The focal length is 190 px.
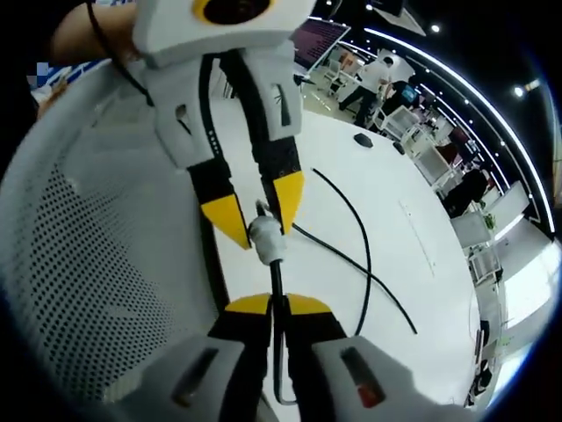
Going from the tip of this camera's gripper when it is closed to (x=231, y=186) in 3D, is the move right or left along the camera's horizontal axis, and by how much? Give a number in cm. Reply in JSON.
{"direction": "left", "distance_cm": 3.1}

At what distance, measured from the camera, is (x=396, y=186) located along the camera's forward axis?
1.933ft

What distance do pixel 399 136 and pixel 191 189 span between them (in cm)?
313.5

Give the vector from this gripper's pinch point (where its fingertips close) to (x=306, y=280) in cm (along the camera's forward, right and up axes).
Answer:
(14.5, 3.5, -4.2)

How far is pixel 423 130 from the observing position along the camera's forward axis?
4.072 meters

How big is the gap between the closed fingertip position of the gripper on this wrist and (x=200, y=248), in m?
0.166

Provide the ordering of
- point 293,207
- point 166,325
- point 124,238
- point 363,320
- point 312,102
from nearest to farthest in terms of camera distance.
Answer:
point 293,207 → point 166,325 → point 124,238 → point 363,320 → point 312,102

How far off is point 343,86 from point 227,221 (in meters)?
5.105

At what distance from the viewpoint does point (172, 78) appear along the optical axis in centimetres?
6.0

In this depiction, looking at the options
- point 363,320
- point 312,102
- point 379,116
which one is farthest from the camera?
point 312,102

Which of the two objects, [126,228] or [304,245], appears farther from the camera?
[304,245]

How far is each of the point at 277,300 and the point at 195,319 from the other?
6.02 inches

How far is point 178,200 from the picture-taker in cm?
26.5

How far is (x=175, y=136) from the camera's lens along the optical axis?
7.4 centimetres

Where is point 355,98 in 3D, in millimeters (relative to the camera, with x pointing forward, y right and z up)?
(3266, 1642, 2521)

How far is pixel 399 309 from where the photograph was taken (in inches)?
11.71

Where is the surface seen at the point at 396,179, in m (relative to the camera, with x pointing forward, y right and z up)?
(0.628, 0.464, 0.132)

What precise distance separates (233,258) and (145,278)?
0.130 metres

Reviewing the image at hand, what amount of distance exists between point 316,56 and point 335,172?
40.1 centimetres

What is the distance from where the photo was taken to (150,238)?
0.214 meters

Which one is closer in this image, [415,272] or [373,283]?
[373,283]

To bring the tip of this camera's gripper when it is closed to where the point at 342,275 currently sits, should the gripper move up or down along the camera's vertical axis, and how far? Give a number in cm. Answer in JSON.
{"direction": "down", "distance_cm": 4.8}

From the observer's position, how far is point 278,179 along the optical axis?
105 millimetres

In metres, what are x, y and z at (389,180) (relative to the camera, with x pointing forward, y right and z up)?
(0.588, 0.399, 0.118)

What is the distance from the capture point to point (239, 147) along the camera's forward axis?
0.383 meters

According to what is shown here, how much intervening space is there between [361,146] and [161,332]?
2.619 feet

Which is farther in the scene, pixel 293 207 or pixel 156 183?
pixel 156 183
